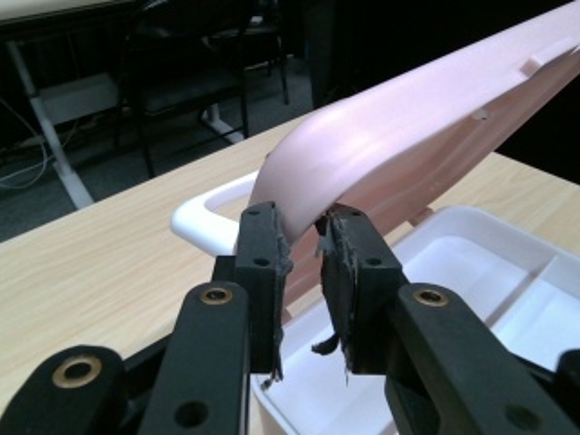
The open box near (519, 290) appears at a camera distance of 11 inches.
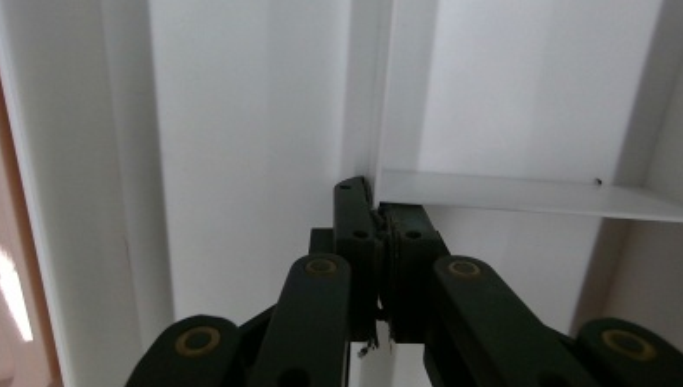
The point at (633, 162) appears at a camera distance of 6 inches.
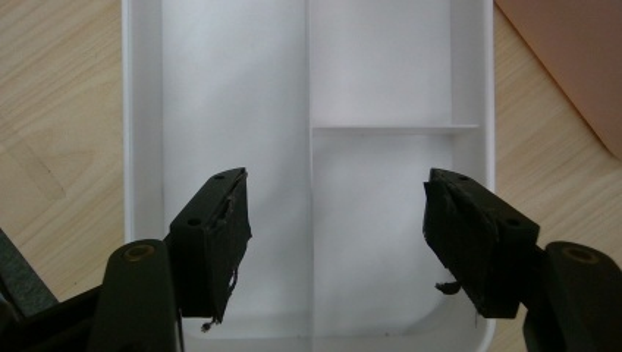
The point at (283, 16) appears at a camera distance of 6 inches.
